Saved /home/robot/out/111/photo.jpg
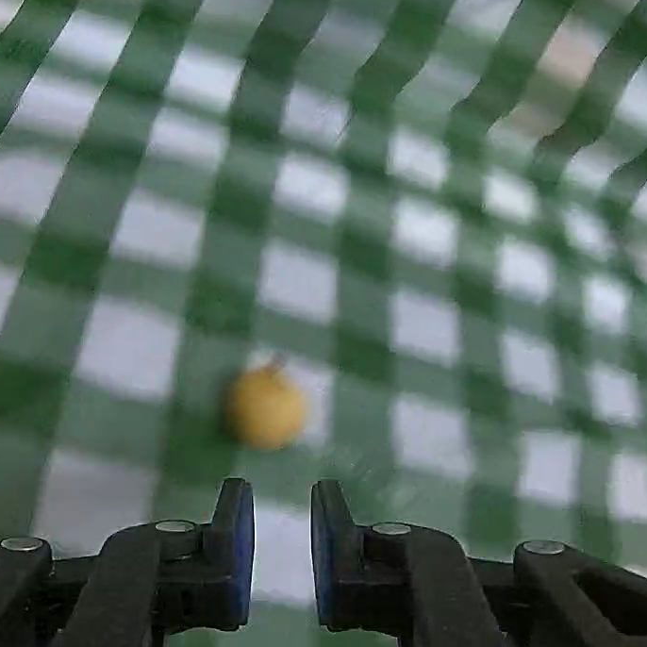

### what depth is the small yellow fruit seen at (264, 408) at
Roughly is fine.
Roughly 231 mm.

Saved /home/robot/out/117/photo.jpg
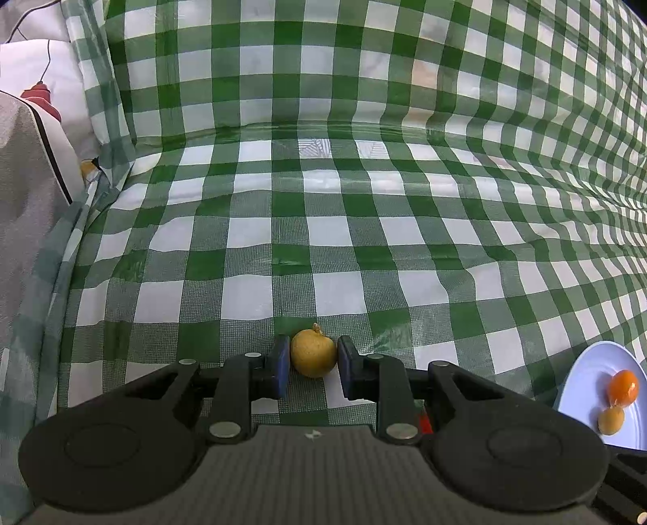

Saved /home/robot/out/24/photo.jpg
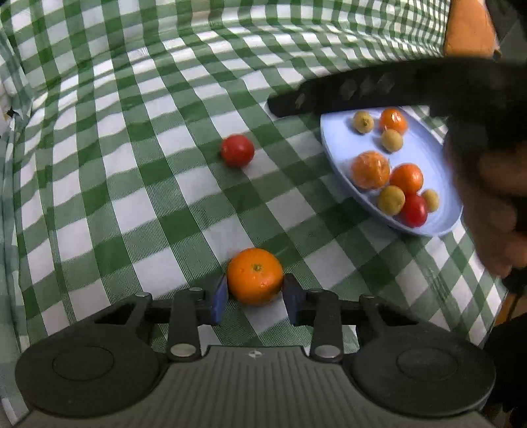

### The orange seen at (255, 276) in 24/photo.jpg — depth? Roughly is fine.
Roughly 138 mm.

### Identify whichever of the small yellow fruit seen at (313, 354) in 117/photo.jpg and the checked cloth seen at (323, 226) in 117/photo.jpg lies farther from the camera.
The checked cloth.

